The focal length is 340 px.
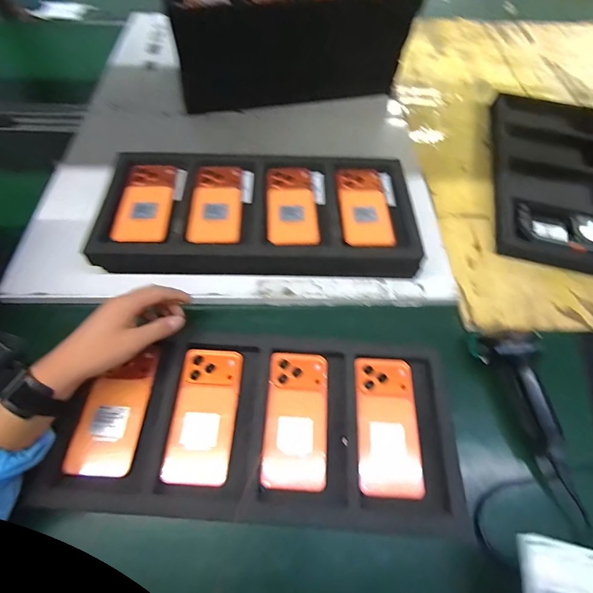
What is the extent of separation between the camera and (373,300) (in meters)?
0.525

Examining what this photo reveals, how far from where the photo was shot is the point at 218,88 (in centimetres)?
70.3

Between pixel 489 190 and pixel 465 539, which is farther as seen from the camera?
pixel 489 190

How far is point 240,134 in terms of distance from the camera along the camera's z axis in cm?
74.2

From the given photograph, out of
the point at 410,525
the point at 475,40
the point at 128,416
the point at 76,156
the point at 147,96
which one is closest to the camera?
the point at 410,525

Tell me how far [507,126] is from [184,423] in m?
0.881

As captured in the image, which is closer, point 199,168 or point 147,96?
point 199,168

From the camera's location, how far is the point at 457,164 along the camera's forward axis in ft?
2.339

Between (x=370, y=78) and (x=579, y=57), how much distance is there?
25.73 inches

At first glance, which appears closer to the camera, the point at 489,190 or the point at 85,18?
the point at 489,190

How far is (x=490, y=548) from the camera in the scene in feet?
1.269

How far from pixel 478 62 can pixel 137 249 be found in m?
0.987

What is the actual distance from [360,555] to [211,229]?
0.454 m

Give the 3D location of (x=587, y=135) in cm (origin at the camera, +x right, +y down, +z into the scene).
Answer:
(61.4, -33.8, 72.4)

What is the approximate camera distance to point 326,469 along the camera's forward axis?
0.407 meters

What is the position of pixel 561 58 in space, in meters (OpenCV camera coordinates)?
(0.733, -0.660, 0.951)

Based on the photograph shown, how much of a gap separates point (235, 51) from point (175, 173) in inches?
11.23

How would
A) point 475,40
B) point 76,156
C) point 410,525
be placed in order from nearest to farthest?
point 410,525
point 76,156
point 475,40

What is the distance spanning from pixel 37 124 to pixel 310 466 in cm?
98.6

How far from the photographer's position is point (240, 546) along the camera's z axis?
378 millimetres

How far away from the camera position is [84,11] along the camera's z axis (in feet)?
3.383

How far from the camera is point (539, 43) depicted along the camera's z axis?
1005mm

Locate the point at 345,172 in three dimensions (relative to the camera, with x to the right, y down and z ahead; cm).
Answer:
(8.4, -21.3, 59.0)
